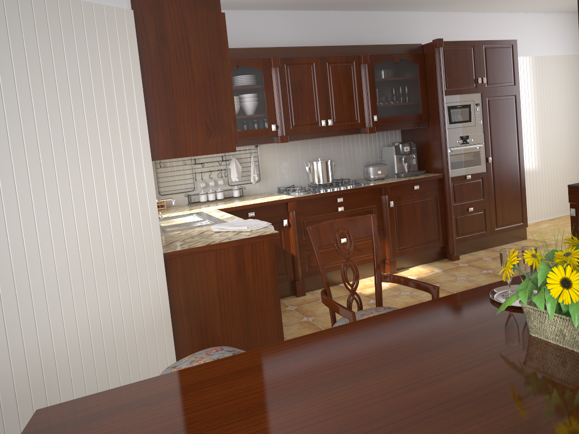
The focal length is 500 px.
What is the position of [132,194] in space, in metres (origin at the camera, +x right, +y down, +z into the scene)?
(-0.69, -0.10, 2.21)

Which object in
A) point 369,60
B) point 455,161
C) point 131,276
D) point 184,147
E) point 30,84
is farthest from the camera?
point 455,161

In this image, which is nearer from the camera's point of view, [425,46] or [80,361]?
[80,361]

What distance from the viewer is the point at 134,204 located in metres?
2.22

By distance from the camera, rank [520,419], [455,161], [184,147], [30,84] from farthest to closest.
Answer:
[455,161]
[184,147]
[30,84]
[520,419]

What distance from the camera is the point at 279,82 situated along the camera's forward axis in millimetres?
3983

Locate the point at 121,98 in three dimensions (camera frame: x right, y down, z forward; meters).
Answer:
(-0.73, -0.52, 2.15)

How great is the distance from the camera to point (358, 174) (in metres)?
4.94

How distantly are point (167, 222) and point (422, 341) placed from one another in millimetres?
2514

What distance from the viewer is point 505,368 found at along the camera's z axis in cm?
114

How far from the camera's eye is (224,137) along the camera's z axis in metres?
2.50

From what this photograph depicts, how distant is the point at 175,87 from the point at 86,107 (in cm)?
49

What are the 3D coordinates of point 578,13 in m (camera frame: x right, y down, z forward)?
(1.91, -1.34, 3.21)

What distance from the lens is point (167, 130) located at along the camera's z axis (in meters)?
2.38

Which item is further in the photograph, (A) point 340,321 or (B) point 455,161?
(B) point 455,161

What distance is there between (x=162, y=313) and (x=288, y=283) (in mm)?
1856

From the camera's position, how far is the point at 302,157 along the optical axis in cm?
467

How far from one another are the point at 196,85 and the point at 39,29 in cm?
76

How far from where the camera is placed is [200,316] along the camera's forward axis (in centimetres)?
253

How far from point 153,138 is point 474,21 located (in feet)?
14.3

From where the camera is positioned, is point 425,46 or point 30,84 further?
point 425,46

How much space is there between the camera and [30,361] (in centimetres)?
186

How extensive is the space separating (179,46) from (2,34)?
0.82 metres
